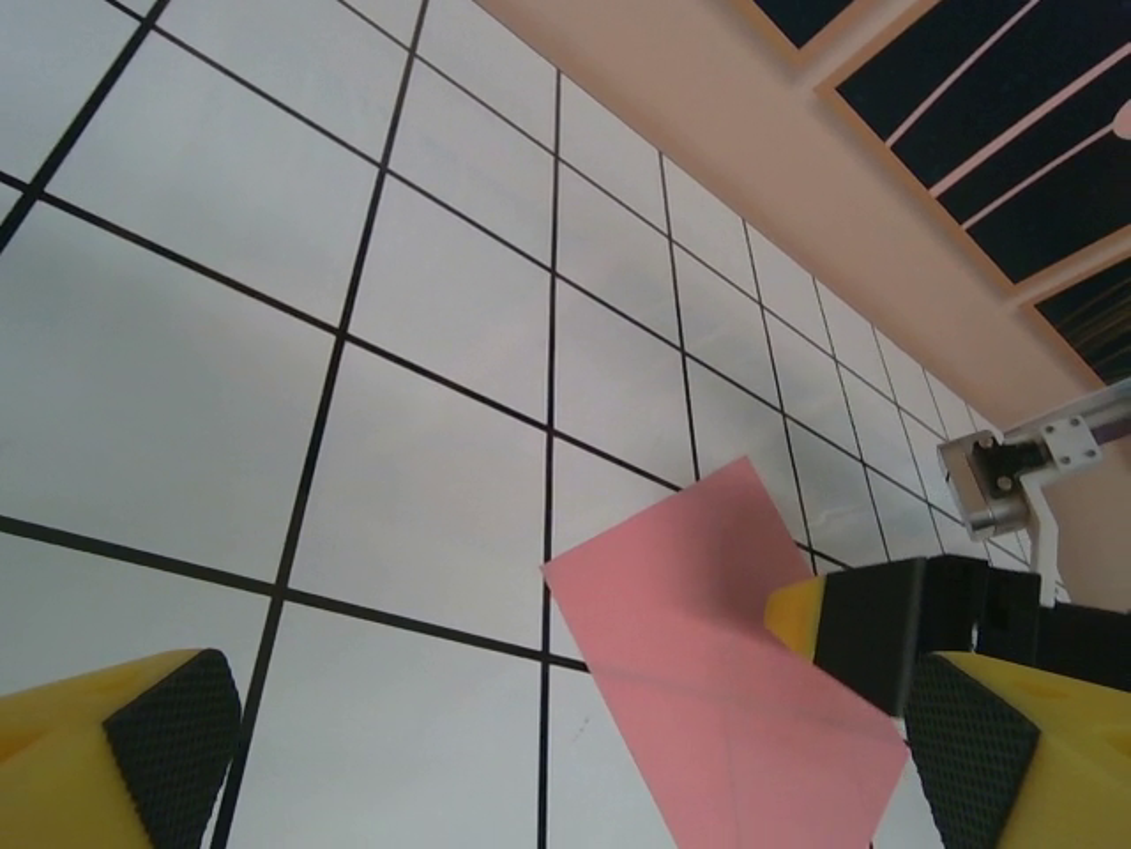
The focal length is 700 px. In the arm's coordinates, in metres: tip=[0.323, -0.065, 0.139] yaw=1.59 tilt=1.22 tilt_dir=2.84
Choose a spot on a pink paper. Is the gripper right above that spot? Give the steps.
Pink paper: at (760, 752)
Spot straight below the gripper: (234, 798)
Error right in the image ≈ 0.221 m
Error up in the image ≈ 0.039 m
Image right, in the arm's axes = (cos(yaw), sin(yaw)) = (cos(1.59), sin(1.59)) = (-0.019, 1.000)
Image up, in the arm's axes = (-sin(yaw), cos(yaw)) = (-1.000, -0.019)
Move = error right * image right + error up * image up = 0.221 * (-0.019, 1.000) + 0.039 * (-1.000, -0.019) = (-0.043, 0.220) m
Target = tip + move = (0.323, -0.065) + (-0.043, 0.220) = (0.280, 0.155) m
Distance to move = sqrt((-0.043)^2 + 0.220^2) = 0.224 m
Lined up (within 0.02 m)? 0.224 >= 0.02, so no
